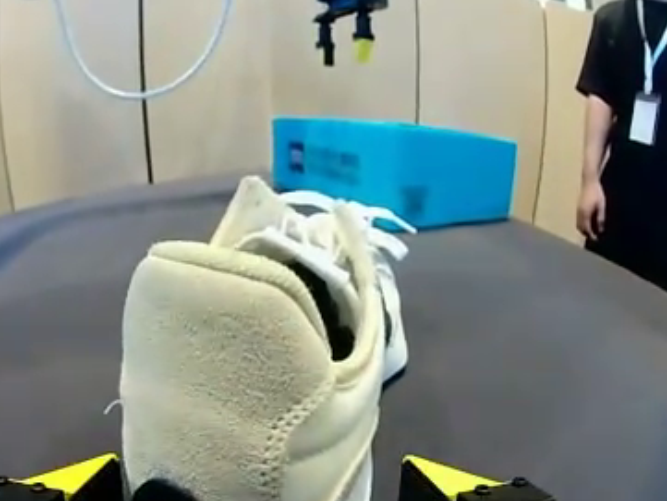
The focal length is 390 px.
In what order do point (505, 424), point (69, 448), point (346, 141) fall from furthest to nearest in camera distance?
point (346, 141) > point (505, 424) > point (69, 448)

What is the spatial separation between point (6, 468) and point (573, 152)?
2.57 m

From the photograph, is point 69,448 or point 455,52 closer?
point 69,448

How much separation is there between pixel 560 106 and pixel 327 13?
2.03 metres

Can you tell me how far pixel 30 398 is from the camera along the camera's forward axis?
0.567 ft

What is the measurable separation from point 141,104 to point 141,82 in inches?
3.93

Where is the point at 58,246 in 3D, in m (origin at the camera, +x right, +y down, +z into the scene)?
(-0.367, -0.020, 0.433)

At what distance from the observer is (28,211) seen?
649 mm

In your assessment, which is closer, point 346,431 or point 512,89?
point 346,431

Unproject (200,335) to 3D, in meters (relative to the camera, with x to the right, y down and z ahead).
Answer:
(-0.024, 0.015, 0.067)

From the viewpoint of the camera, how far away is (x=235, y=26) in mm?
1588

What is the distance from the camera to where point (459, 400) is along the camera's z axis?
0.700ft

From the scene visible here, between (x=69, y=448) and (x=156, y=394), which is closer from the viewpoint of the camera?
(x=156, y=394)

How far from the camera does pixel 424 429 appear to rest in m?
0.19

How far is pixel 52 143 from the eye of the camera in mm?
1394

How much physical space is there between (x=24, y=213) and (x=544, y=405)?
2.989ft

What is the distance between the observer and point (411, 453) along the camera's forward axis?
0.565ft

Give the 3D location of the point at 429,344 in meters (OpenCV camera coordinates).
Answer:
(0.071, 0.065, 0.270)

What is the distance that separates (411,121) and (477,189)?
5.288 ft

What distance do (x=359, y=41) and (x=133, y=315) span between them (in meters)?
0.57

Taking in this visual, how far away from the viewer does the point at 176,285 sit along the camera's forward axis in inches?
2.66

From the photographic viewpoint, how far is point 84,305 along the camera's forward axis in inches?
11.34

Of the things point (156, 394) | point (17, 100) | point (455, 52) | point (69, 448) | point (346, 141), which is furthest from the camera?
point (455, 52)
